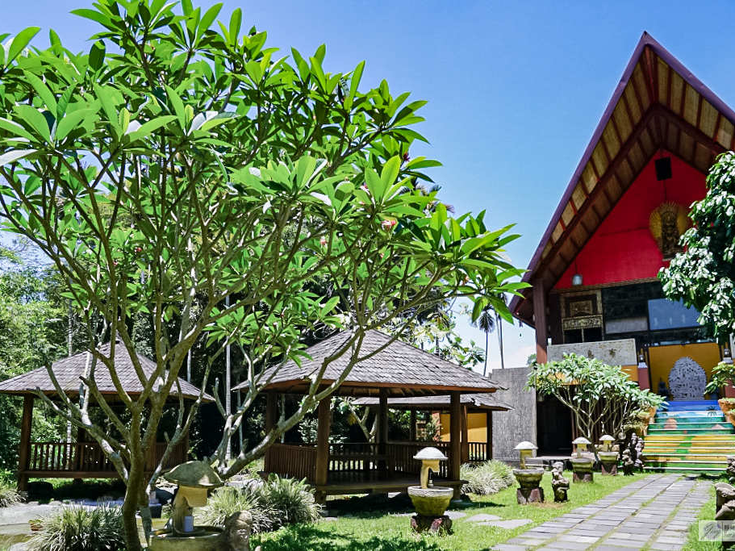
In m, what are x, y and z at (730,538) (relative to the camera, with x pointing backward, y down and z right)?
(-6.24, 2.71, 3.73)

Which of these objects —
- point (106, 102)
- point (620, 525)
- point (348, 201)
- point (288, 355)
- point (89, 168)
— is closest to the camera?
point (106, 102)

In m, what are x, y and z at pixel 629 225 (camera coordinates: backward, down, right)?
(-19.82, -1.63, 8.54)

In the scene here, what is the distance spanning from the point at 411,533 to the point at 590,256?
14.3m

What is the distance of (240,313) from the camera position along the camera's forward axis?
6175mm

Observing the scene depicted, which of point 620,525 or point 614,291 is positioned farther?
point 614,291

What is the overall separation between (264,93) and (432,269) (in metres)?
1.74

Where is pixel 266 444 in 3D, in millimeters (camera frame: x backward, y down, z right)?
(-4667, 1283, -767)

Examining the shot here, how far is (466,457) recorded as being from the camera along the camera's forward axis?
1626cm

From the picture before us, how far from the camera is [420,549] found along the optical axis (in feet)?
23.2

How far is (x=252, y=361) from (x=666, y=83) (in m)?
15.6

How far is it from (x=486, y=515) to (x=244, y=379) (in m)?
17.5

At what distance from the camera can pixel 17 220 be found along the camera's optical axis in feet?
16.0

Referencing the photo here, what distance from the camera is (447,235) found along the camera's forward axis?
386 centimetres

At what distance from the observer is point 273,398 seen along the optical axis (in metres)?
13.4

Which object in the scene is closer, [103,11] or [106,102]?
[106,102]

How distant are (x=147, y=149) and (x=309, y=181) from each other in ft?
2.89

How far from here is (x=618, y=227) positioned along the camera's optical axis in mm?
20012

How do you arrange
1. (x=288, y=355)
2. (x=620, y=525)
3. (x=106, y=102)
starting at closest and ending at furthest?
(x=106, y=102)
(x=288, y=355)
(x=620, y=525)

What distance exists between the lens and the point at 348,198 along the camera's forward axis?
370 cm

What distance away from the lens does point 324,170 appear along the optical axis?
4059 mm

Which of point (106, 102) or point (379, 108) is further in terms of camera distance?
point (379, 108)

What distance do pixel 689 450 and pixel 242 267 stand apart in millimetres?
14543
